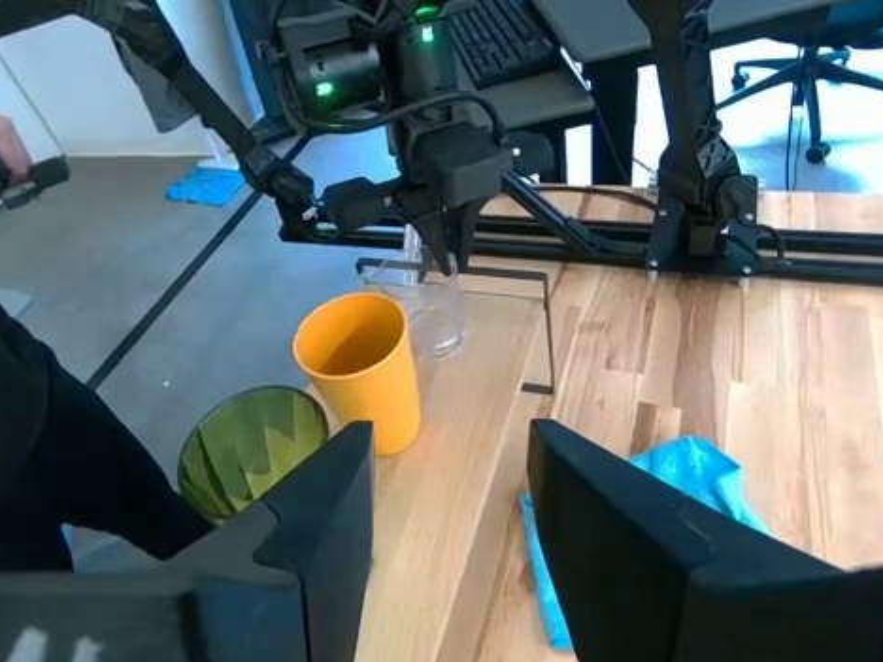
1. Which vertical adjustment, up or down in the camera picture, aims the jaws straight at the green tumbler @ column 248, row 453?
Down.
2. how far sideways is the green tumbler @ column 248, row 453 from the tool tip
Measure in inches. Round it.
Left 4 inches.
3. Would the hand remain short of the green tumbler @ column 248, row 453 following a 20 inches forward move along its axis?
No.
